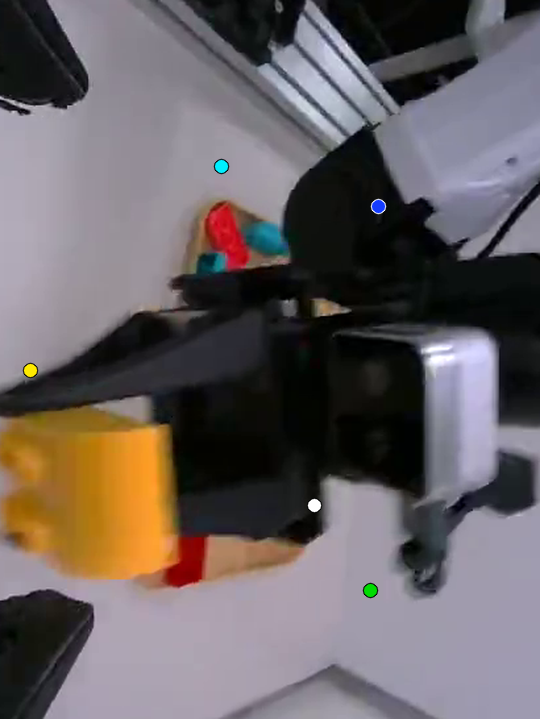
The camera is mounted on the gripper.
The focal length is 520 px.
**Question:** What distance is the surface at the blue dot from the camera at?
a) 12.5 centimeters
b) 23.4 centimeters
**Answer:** b

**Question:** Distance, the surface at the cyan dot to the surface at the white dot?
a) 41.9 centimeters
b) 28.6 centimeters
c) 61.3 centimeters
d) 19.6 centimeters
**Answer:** a

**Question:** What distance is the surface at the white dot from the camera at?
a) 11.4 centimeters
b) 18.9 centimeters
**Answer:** b

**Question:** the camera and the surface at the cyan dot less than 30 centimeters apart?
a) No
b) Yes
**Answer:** a

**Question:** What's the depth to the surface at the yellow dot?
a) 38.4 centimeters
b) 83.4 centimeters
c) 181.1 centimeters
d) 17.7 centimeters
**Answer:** a

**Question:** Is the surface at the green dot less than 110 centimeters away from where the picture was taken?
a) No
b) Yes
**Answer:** b

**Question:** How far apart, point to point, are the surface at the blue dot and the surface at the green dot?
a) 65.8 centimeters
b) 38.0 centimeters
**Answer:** a

